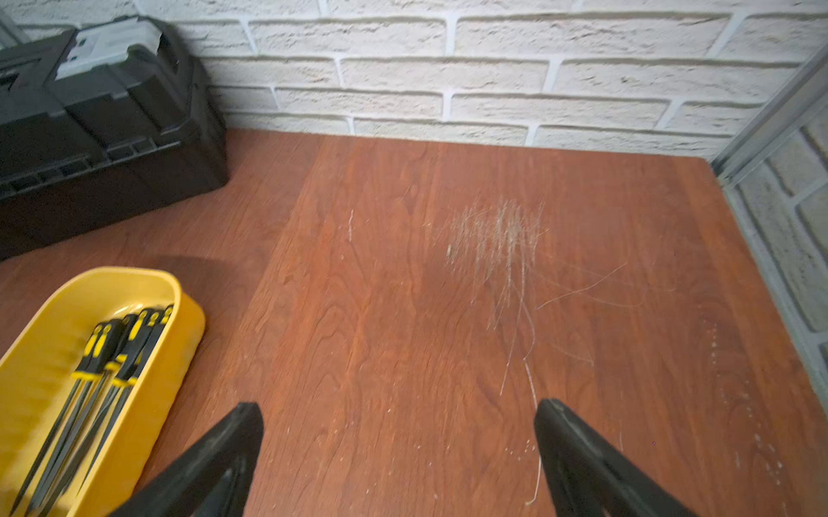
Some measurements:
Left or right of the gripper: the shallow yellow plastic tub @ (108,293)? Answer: left
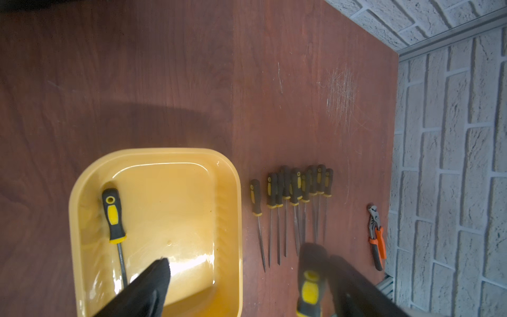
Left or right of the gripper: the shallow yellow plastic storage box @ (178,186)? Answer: left
